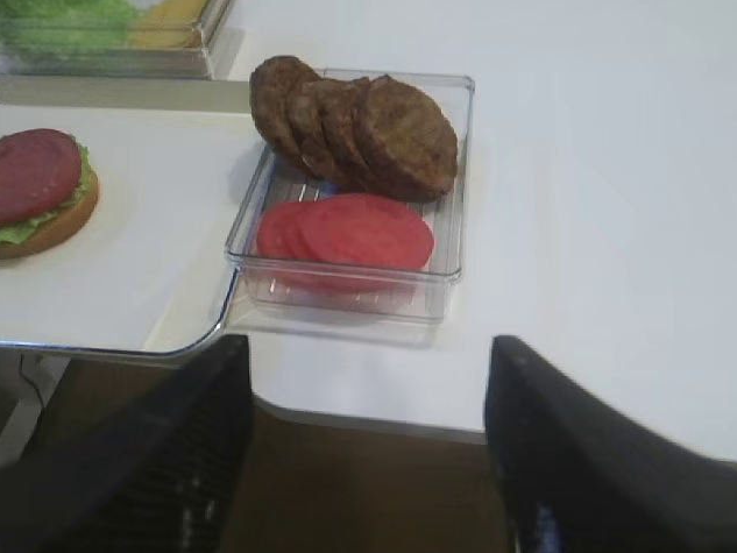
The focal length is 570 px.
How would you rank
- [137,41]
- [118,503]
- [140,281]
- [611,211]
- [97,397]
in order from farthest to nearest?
[97,397], [137,41], [611,211], [140,281], [118,503]

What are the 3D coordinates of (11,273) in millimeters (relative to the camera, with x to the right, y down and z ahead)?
(-229, -2, 368)

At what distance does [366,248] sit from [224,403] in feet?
0.778

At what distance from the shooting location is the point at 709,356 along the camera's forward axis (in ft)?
1.053

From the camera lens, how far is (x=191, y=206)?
1.321ft

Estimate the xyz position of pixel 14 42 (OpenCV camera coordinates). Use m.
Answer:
(-0.289, -0.191, 0.464)

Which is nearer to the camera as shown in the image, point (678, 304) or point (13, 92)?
point (678, 304)

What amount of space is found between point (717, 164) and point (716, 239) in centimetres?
7.8

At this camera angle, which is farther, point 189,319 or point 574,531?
point 189,319

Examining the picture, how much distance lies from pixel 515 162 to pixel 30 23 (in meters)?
0.410

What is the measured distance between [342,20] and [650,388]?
0.437m

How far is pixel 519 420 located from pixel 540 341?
0.239 meters

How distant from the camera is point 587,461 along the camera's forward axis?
2.90 inches

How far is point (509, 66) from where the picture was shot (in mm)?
502

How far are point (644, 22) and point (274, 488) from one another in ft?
2.920

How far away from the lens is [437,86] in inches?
16.67

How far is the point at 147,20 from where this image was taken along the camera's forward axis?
463 mm

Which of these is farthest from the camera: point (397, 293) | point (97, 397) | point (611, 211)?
point (97, 397)

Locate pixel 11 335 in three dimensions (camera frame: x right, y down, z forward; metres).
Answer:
(-0.209, 0.035, 0.338)

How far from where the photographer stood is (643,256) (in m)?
0.366

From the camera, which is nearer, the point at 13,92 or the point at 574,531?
the point at 574,531

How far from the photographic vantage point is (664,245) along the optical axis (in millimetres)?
371

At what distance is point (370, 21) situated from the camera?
555 millimetres
